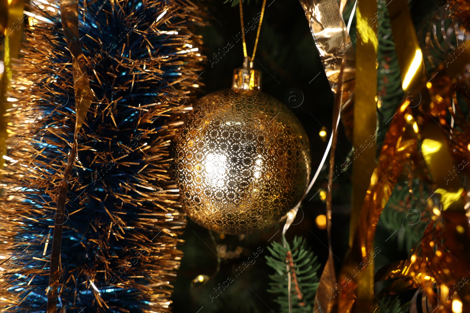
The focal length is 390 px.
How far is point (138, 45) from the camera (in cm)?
15.9
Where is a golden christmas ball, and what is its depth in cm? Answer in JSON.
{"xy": [241, 159], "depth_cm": 15.6}
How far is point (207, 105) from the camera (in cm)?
16.7
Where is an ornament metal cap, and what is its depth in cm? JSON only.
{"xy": [246, 77], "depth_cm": 17.9}
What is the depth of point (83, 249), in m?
0.151
